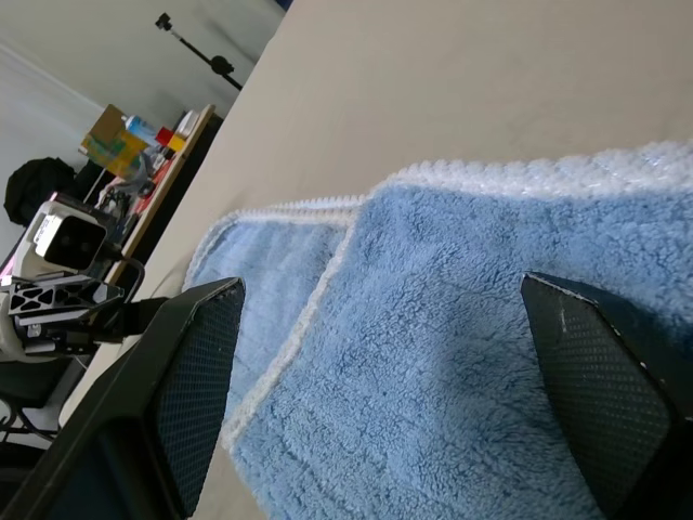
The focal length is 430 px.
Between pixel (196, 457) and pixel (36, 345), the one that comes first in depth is pixel (196, 457).
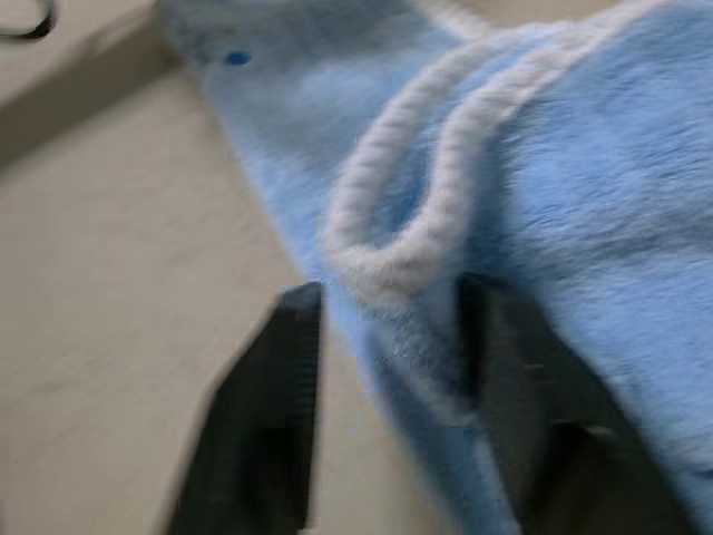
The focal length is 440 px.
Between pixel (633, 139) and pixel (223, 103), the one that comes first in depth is pixel (633, 139).
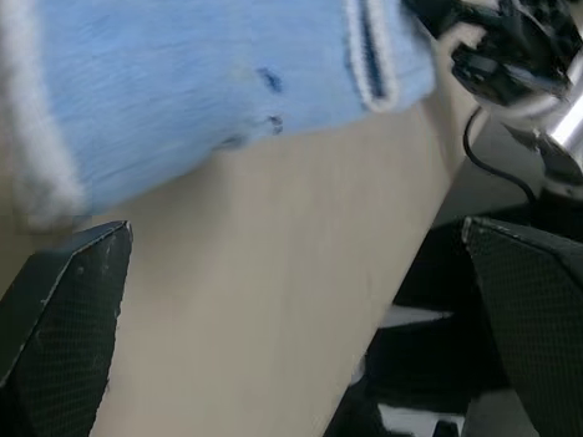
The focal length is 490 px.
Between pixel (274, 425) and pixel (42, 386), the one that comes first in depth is pixel (42, 386).
